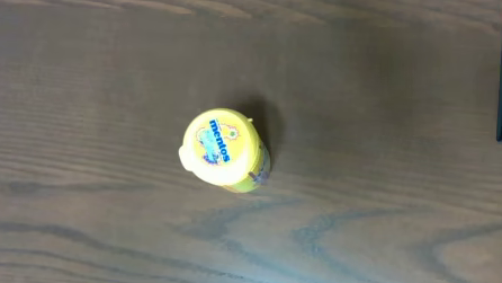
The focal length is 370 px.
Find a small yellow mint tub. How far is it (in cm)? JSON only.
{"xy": [223, 150], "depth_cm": 26.2}
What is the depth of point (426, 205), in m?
0.344
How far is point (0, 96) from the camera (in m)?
0.373
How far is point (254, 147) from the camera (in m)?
0.269
